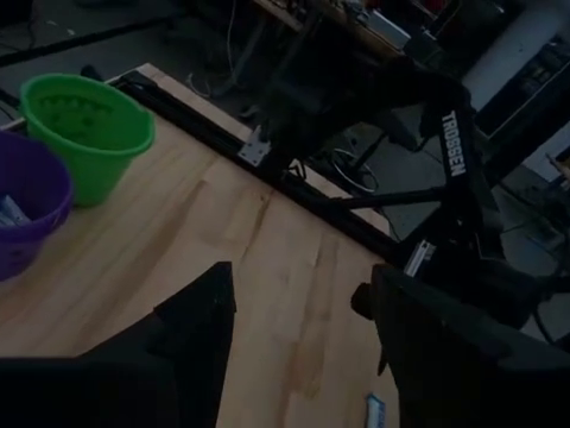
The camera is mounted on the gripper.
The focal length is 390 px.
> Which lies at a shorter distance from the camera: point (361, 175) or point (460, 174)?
point (460, 174)
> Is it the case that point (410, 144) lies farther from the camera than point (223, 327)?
yep
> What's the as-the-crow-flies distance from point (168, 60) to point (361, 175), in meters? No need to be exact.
1.8
